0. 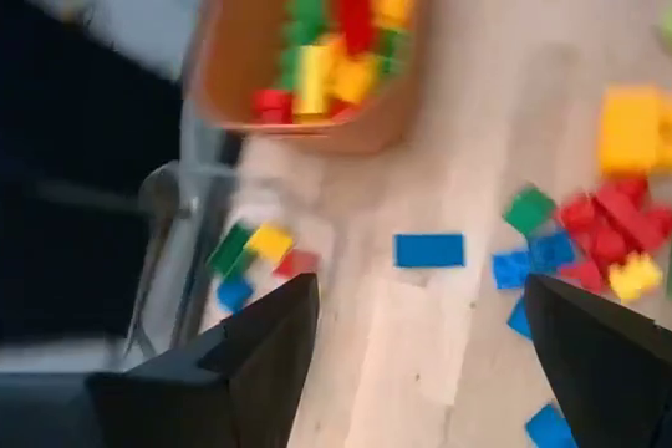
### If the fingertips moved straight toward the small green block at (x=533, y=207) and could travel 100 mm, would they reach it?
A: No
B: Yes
A

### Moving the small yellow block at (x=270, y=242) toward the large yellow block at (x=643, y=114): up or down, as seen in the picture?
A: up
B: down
A

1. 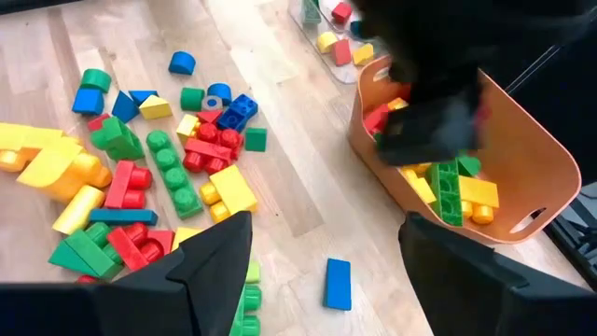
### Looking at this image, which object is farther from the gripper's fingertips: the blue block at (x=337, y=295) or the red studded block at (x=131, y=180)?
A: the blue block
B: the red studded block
B

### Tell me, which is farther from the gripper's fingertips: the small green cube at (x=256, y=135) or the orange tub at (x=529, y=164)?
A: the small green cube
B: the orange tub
B

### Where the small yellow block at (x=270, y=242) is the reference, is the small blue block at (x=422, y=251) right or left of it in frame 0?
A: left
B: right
B

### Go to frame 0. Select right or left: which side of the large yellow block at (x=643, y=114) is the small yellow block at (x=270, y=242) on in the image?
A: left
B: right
A

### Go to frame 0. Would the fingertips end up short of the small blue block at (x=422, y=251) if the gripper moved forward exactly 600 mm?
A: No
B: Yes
A

